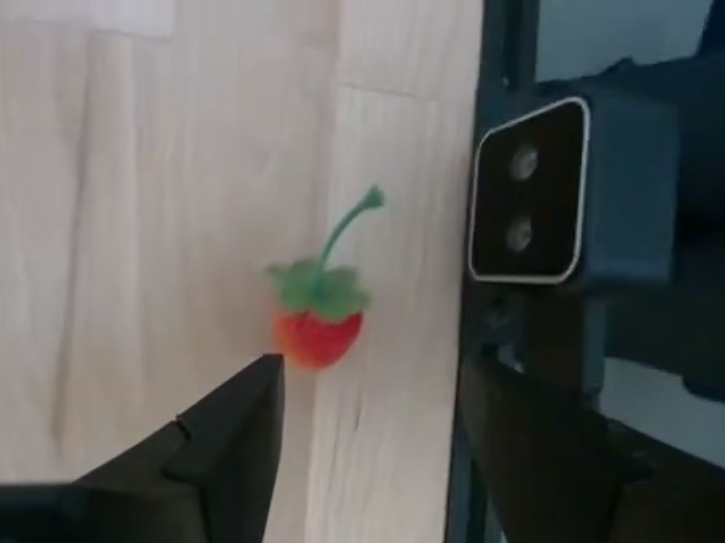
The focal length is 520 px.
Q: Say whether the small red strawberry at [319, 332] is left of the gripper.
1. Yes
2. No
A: 1.
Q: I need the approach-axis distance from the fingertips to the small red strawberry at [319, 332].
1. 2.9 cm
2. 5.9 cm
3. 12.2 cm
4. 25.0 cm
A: 1.
